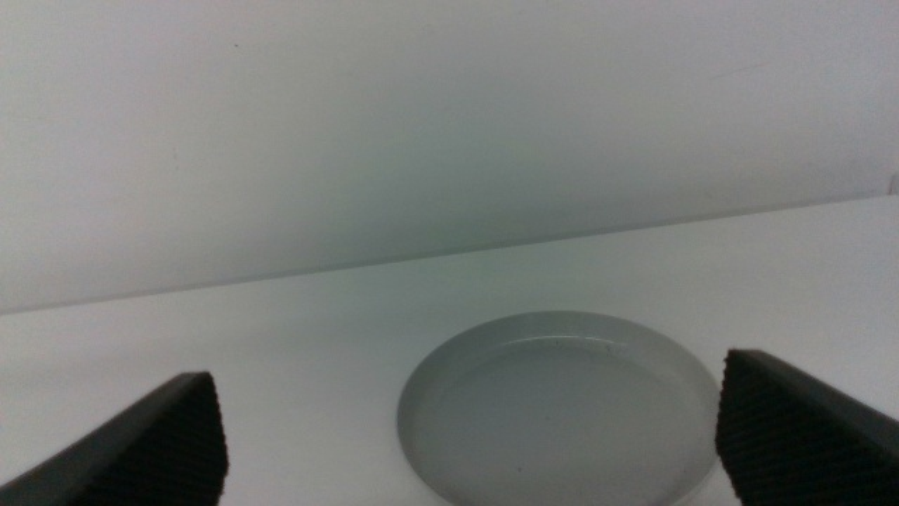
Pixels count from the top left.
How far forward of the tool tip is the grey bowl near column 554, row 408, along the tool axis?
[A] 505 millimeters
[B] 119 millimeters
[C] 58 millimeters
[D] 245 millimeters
D
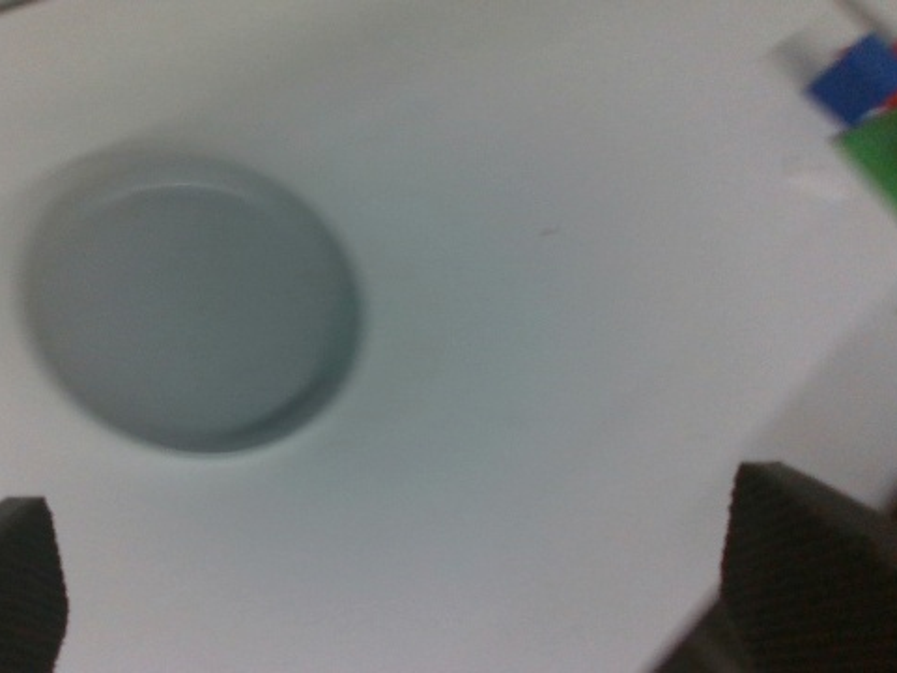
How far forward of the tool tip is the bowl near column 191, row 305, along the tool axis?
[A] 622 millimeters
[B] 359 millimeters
B
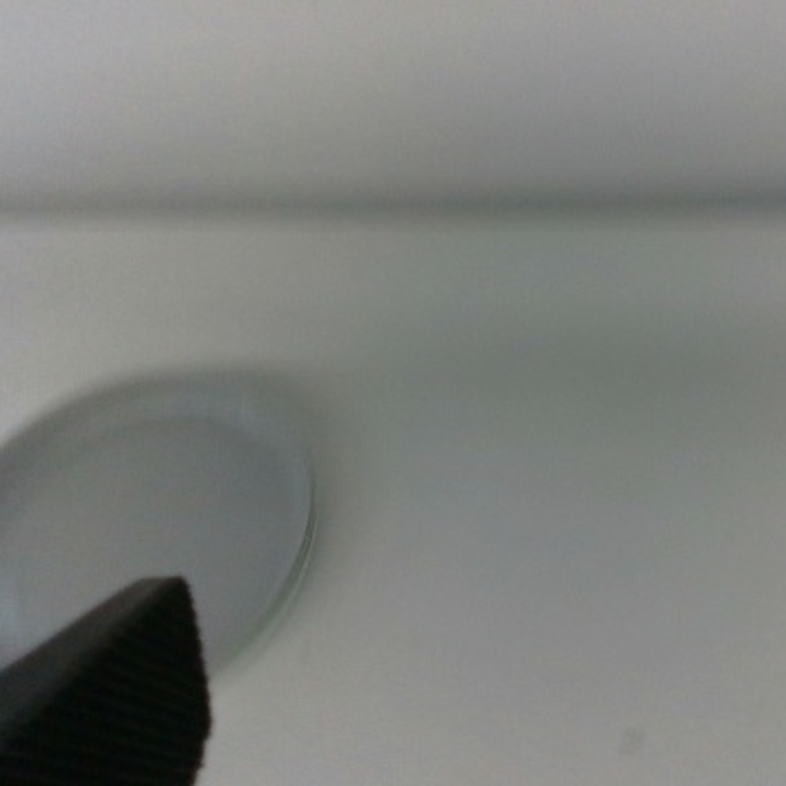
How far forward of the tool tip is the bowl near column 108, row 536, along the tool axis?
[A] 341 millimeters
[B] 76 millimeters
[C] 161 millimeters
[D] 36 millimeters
A
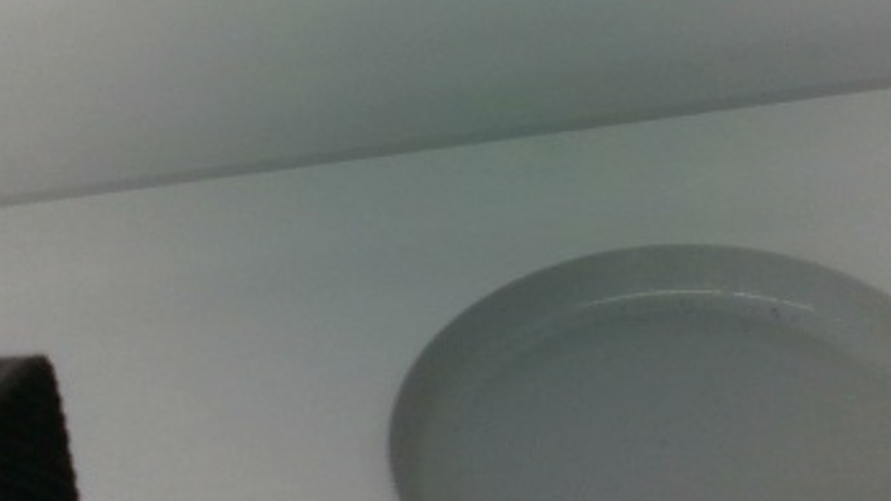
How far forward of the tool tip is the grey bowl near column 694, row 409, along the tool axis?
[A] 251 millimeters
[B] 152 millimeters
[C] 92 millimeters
A
